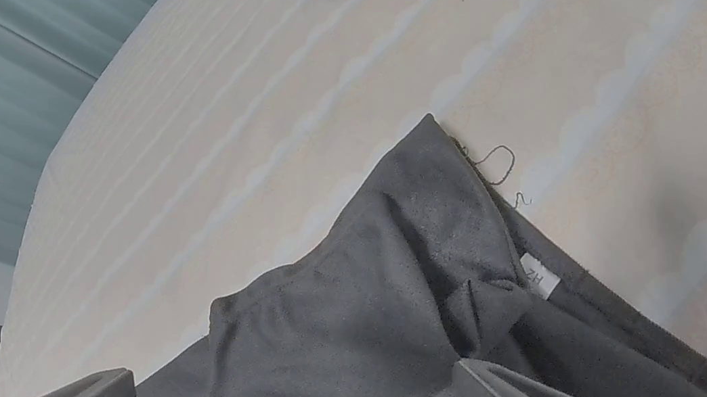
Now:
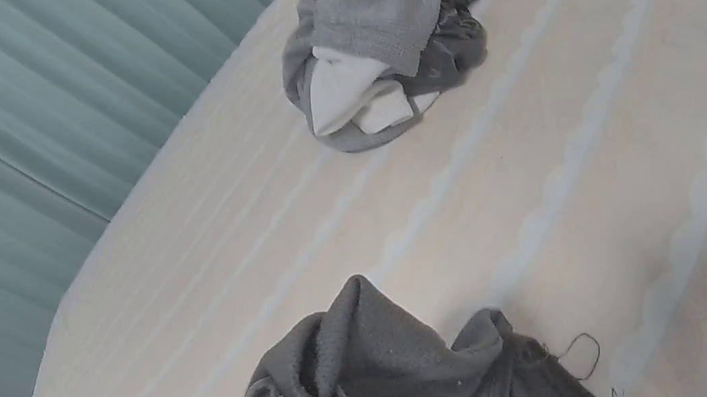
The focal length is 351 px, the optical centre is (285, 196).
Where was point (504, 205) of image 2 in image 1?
[454, 39]
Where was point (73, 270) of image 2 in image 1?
[62, 129]
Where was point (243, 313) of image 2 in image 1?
[214, 136]
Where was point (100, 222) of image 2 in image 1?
[90, 81]
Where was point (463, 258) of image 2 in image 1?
[410, 79]
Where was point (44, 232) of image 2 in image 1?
[34, 91]
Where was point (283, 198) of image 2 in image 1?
[264, 36]
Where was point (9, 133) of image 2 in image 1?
out of view
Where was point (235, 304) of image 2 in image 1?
[208, 130]
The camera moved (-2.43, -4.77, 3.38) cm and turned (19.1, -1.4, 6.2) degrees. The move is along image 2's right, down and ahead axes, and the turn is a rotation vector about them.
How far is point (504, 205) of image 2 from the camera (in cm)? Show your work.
Match in image 1: (454, 39)
Lens distortion: too large to triangulate
Estimated depth ≈ 19.2 cm
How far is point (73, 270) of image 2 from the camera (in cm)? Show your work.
Match in image 1: (62, 129)
Lens distortion: too large to triangulate
Estimated depth ≈ 154.4 cm
